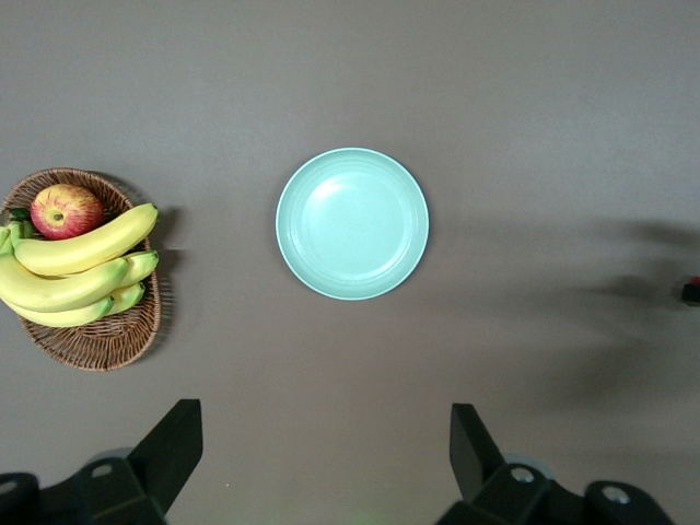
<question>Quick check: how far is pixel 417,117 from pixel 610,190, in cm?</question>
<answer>Around 27.7 centimetres</answer>
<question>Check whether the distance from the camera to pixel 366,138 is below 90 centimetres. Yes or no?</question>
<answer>Yes</answer>
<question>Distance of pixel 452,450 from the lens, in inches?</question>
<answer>Around 5.8 inches</answer>
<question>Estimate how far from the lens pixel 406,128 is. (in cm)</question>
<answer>Around 55.0 centimetres</answer>
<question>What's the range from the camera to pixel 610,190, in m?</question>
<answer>Around 0.562 metres</answer>
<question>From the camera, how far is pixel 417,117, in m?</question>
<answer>Around 0.547 metres</answer>
